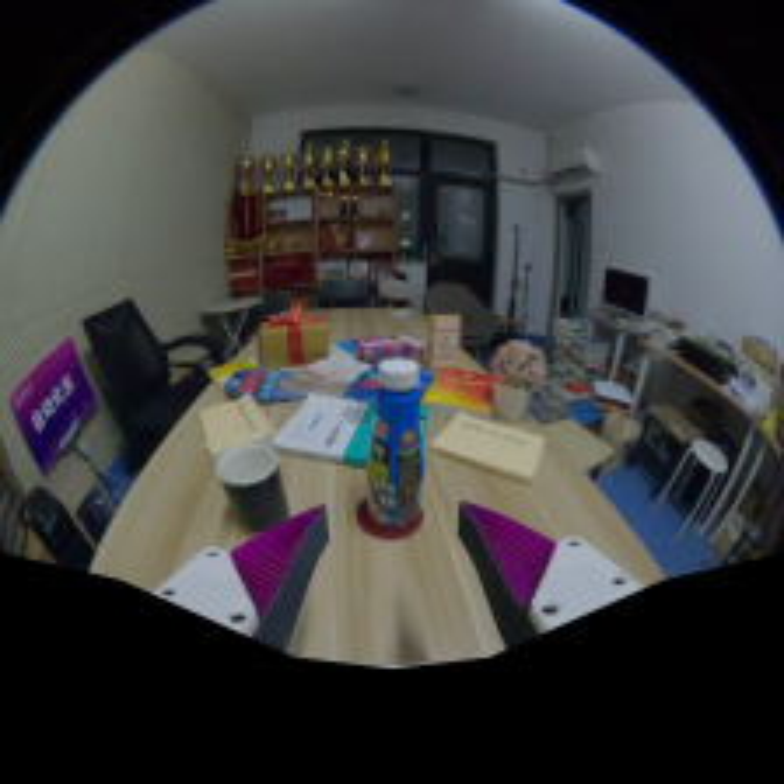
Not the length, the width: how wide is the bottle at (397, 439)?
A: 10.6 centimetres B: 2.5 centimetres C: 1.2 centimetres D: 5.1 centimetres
D
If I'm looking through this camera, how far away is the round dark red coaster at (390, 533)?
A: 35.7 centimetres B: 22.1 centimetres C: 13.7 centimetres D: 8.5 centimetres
A
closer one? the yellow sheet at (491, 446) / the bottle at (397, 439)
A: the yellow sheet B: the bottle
B
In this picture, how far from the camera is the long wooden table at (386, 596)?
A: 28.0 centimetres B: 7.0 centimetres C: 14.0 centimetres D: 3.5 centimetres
A
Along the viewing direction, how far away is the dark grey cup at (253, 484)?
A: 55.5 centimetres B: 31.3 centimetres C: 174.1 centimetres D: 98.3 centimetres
B
